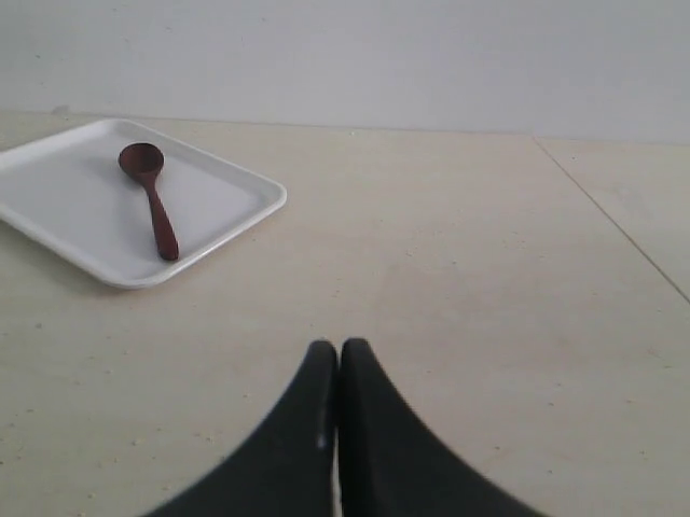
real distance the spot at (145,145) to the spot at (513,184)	402 millimetres
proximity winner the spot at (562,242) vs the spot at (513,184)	The spot at (562,242)
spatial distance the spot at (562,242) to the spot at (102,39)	532 millimetres
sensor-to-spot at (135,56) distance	607 millimetres
